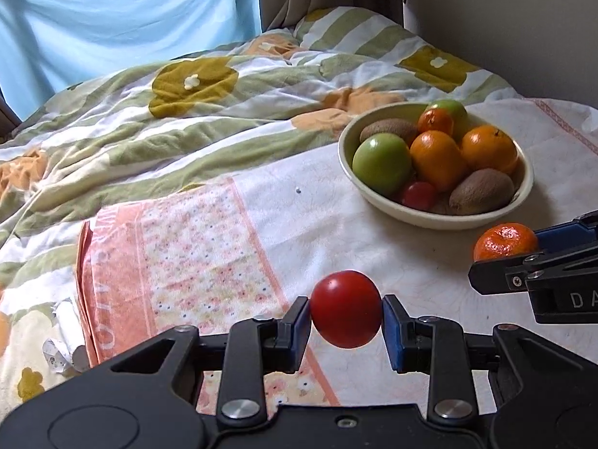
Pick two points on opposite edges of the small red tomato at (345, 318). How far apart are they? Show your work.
Actual size: about 3.2 cm
Edges: (345, 270), (345, 348)
Apparent size = 348 - 270 = 78 px
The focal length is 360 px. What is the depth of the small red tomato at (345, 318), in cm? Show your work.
Depth = focal length * actual size / apparent size = 360 * 3.2 / 78 = 14.8 cm
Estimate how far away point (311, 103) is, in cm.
83.0
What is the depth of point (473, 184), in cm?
30.2
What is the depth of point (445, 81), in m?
0.92
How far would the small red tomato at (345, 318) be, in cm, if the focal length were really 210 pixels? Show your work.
Depth = focal length * actual size / apparent size = 210 * 3.2 / 78 = 8.6 cm
